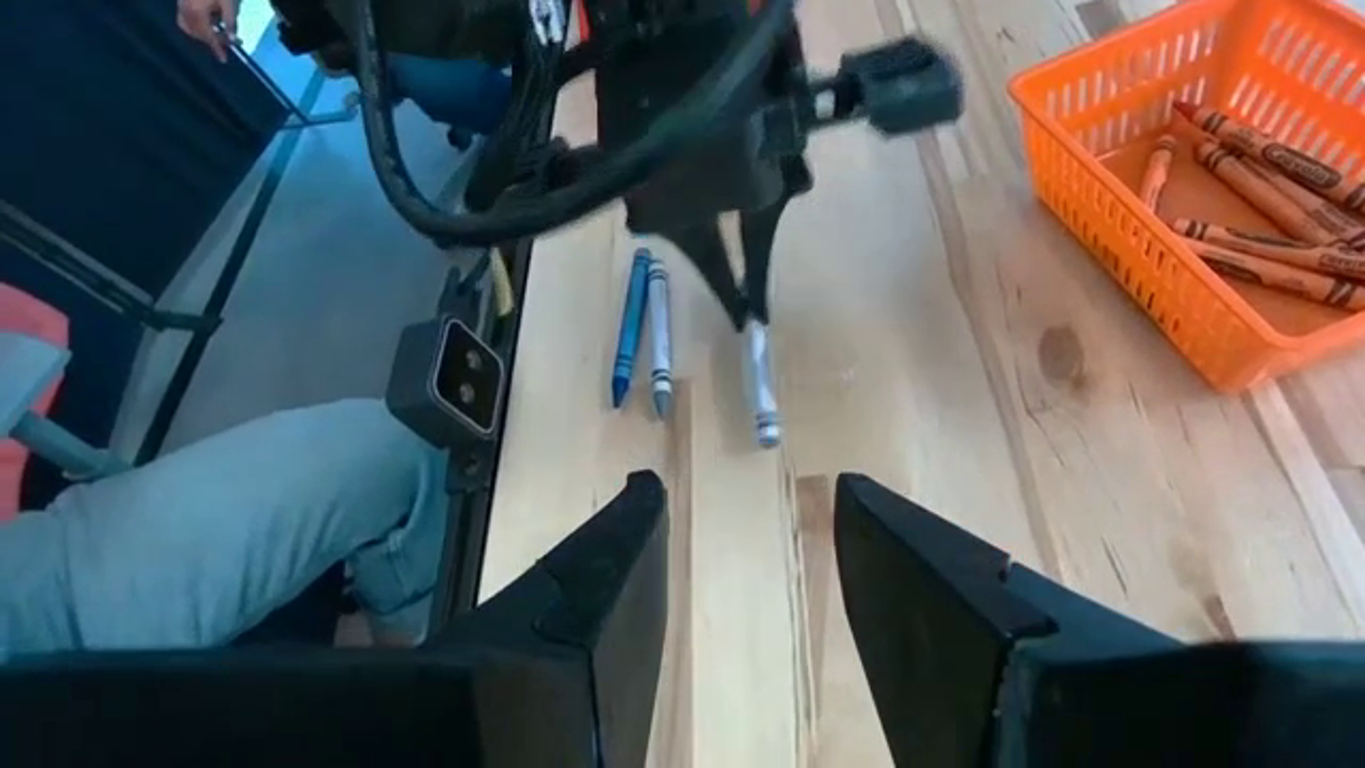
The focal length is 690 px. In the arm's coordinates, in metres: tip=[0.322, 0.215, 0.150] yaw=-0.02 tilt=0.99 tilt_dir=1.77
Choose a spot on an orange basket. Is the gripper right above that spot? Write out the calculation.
Orange basket: pixel (1259, 60)
Spot straight below the gripper: (872, 687)
Offset right in the picture: about 0.194 m
Offset up in the picture: about 0.225 m
Picture right, in the arm's axes = (cos(yaw), sin(yaw)) = (cos(-0.02), sin(-0.02)) = (1.000, -0.020)
Picture up, in the arm's axes = (-sin(yaw), cos(yaw)) = (0.020, 1.000)
Move = offset right * picture right + offset up * picture up = 0.194 * (1.000, -0.020) + 0.225 * (0.020, 1.000) = (0.199, 0.221) m
Target = tip + move = (0.322, 0.215) + (0.199, 0.221) = (0.521, 0.436) m
Distance to move = sqrt(0.199^2 + 0.221^2) = 0.297 m
Lined up (within 0.02 m)? 0.297 >= 0.02, so no
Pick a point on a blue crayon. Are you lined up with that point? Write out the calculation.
Blue crayon: pixel (632, 318)
Spot straight below the gripper: (872, 687)
Offset right in the picture: about -0.090 m
Offset up in the picture: about 0.171 m
Picture right, in the arm's axes = (cos(yaw), sin(yaw)) = (cos(-0.02), sin(-0.02)) = (1.000, -0.020)
Picture up, in the arm's axes = (-sin(yaw), cos(yaw)) = (0.020, 1.000)
Move = offset right * picture right + offset up * picture up = -0.090 * (1.000, -0.020) + 0.171 * (0.020, 1.000) = (-0.087, 0.173) m
Target = tip + move = (0.322, 0.215) + (-0.087, 0.173) = (0.235, 0.388) m
Distance to move = sqrt((-0.087)^2 + 0.173^2) = 0.194 m
Lined up (within 0.02 m)? 0.194 >= 0.02, so no
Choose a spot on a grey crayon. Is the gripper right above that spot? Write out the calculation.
Grey crayon: pixel (756, 331)
Spot straight below the gripper: (872, 687)
Offset right in the picture: about -0.029 m
Offset up in the picture: about 0.144 m
Picture right, in the arm's axes = (cos(yaw), sin(yaw)) = (cos(-0.02), sin(-0.02)) = (1.000, -0.020)
Picture up, in the arm's axes = (-sin(yaw), cos(yaw)) = (0.020, 1.000)
Move = offset right * picture right + offset up * picture up = -0.029 * (1.000, -0.020) + 0.144 * (0.020, 1.000) = (-0.026, 0.145) m
Target = tip + move = (0.322, 0.215) + (-0.026, 0.145) = (0.296, 0.360) m
Distance to move = sqrt((-0.026)^2 + 0.145^2) = 0.147 m
Lined up (within 0.02 m)? 0.147 >= 0.02, so no
